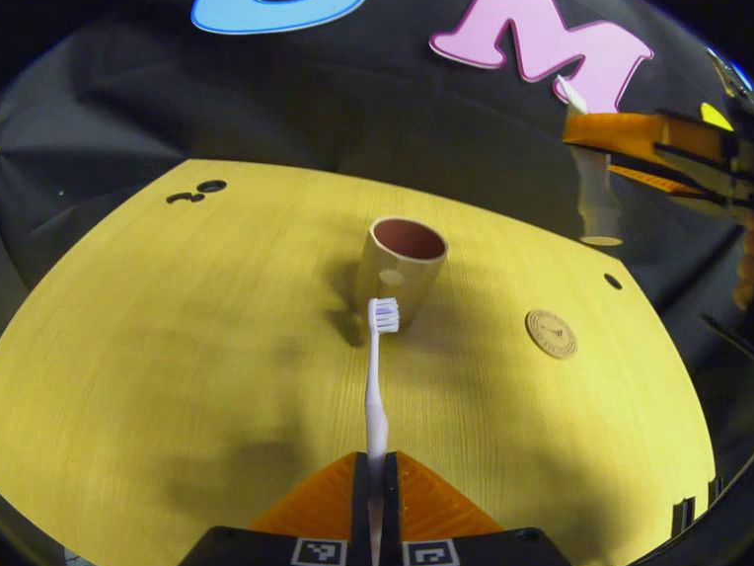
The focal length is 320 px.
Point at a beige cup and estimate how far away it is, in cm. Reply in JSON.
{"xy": [405, 246], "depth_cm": 32.2}
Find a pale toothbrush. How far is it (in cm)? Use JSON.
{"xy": [383, 308], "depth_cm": 17.5}
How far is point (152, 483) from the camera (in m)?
0.160
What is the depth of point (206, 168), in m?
0.473
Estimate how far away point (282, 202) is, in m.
0.442
